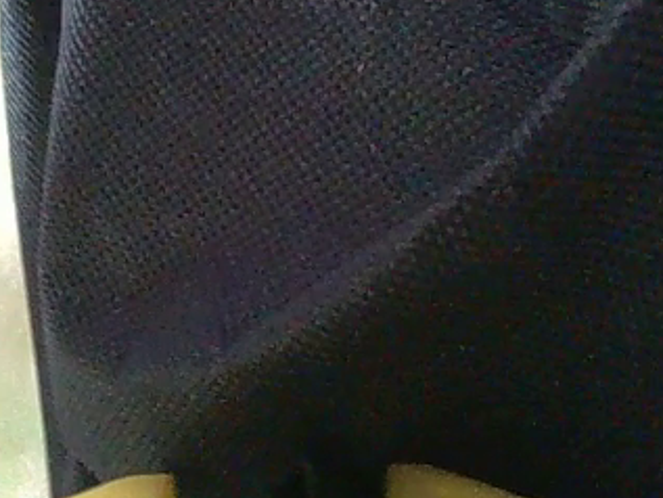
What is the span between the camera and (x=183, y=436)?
0.087 metres

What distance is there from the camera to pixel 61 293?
92 millimetres

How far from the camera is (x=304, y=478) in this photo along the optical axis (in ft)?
0.301

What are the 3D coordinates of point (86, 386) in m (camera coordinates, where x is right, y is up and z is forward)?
(-0.028, -0.015, 0.091)

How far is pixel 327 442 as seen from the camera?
0.296ft

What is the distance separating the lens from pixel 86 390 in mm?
91

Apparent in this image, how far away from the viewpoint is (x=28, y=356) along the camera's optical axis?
8.00 inches

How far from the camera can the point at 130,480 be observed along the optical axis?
0.287 ft

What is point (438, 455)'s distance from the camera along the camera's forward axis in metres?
0.093

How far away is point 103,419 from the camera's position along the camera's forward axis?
0.091 meters
